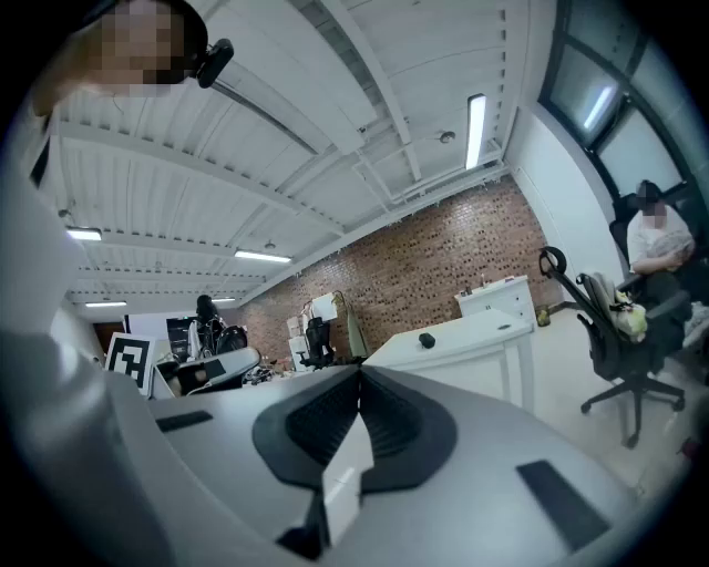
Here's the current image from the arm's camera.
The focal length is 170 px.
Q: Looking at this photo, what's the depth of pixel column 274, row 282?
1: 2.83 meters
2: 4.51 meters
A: 2
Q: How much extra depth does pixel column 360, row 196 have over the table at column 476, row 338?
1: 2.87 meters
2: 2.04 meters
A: 2
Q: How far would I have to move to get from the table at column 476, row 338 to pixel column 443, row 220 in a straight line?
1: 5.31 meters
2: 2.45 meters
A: 2
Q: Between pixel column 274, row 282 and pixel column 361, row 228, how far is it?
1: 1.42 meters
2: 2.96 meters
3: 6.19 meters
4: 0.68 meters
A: 2
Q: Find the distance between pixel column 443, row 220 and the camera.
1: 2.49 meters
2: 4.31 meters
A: 1
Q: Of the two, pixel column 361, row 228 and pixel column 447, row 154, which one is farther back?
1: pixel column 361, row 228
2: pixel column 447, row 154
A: 1
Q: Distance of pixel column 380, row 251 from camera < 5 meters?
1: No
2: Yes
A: 2
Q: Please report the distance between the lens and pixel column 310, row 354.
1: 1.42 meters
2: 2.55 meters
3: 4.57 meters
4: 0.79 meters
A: 2
